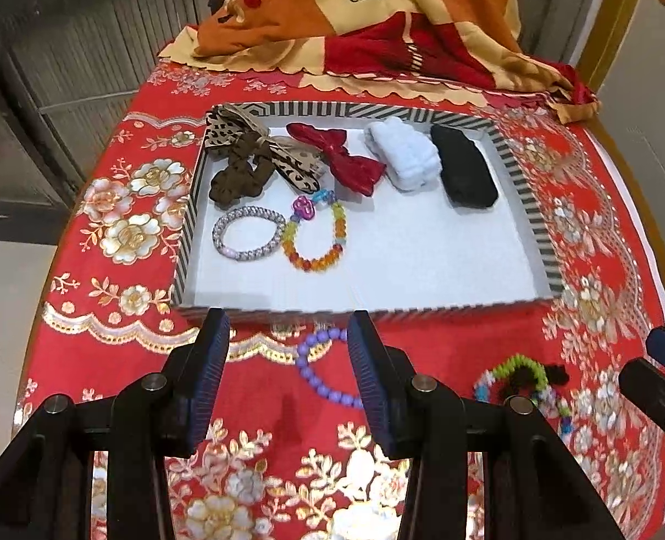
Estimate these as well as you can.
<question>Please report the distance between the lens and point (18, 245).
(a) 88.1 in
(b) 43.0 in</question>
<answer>(b)</answer>
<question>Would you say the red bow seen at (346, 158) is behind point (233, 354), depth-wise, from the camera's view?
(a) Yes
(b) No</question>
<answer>(a)</answer>
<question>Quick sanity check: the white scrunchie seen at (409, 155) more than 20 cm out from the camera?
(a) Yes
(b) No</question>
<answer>(a)</answer>
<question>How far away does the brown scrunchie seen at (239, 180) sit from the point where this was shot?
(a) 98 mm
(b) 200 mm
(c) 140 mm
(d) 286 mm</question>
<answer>(d)</answer>
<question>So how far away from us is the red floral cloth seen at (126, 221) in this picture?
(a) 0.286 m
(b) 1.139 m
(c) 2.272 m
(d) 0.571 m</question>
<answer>(a)</answer>
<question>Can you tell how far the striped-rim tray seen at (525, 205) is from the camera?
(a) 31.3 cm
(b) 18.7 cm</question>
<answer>(a)</answer>
